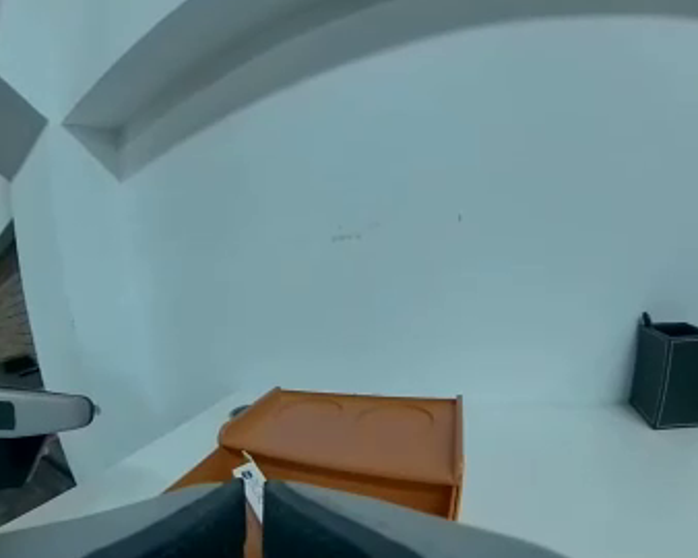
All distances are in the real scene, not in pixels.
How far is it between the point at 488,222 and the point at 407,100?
0.223 meters

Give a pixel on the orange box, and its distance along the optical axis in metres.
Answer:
(360, 426), 0.332 metres

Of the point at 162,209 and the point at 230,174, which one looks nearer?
the point at 230,174

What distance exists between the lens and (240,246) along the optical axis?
23.77 inches

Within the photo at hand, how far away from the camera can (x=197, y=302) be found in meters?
0.652

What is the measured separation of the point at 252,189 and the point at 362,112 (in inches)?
9.55

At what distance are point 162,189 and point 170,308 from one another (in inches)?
11.85

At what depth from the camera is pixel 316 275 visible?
0.562 metres

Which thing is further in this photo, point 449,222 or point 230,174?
point 230,174

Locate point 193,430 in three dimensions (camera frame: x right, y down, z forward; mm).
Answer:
(-261, 265, 453)

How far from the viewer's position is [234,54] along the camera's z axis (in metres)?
0.567

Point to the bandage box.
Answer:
(244, 486)

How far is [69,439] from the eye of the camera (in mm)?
636

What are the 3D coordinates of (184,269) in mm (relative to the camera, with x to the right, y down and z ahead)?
(-374, -30, 655)

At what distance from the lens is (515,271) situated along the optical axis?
47.2 centimetres

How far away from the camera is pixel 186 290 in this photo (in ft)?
2.161

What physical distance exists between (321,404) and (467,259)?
0.304 meters

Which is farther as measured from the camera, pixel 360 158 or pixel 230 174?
pixel 230 174

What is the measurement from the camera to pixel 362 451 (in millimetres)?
282
